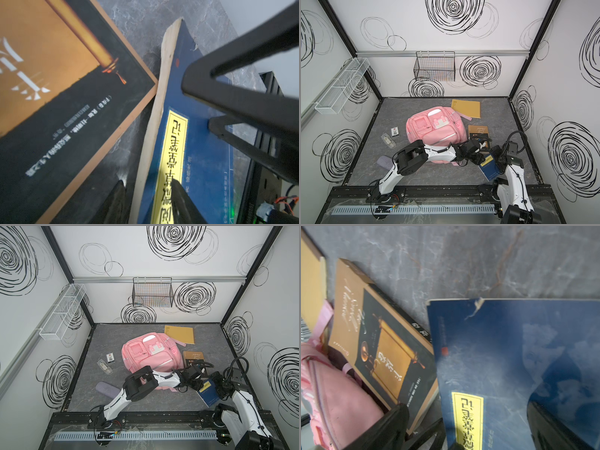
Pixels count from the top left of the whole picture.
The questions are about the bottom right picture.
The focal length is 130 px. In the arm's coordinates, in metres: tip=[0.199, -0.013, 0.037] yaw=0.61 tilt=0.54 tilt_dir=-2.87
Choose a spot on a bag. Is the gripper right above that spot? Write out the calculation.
Bag: at (340, 400)
Going straight down, the gripper lands at: (474, 395)
Error right in the image ≈ -0.216 m
Error up in the image ≈ -0.072 m
Image right, in the arm's axes = (cos(yaw), sin(yaw)) = (cos(0.61), sin(0.61)) = (0.820, 0.573)
Image up, in the arm's axes = (-sin(yaw), cos(yaw)) = (-0.573, 0.820)
Move = error right · image right + error up · image up = -0.216 · (0.820, 0.573) + (-0.072) · (-0.573, 0.820) = (-0.136, -0.183) m
Goal = tip + move = (0.199, -0.013) + (-0.136, -0.183) = (0.063, -0.196) m
Length of the move = √((-0.136)² + (-0.183)²) = 0.228 m
Lined up (within 0.02 m)? 0.228 ≥ 0.02, so no
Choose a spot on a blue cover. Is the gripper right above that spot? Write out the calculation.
Blue cover: at (505, 352)
Going straight down, the gripper lands at: (474, 395)
Error right in the image ≈ 0.022 m
Error up in the image ≈ 0.040 m
Image right, in the arm's axes = (cos(yaw), sin(yaw)) = (cos(0.61), sin(0.61)) = (0.820, 0.573)
Image up, in the arm's axes = (-sin(yaw), cos(yaw)) = (-0.573, 0.820)
Move = error right · image right + error up · image up = 0.022 · (0.820, 0.573) + 0.040 · (-0.573, 0.820) = (-0.005, 0.045) m
Goal = tip + move = (0.199, -0.013) + (-0.005, 0.045) = (0.194, 0.032) m
Length of the move = √((-0.005)² + 0.045²) = 0.045 m
Lined up (within 0.02 m)? 0.045 ≥ 0.02, so no
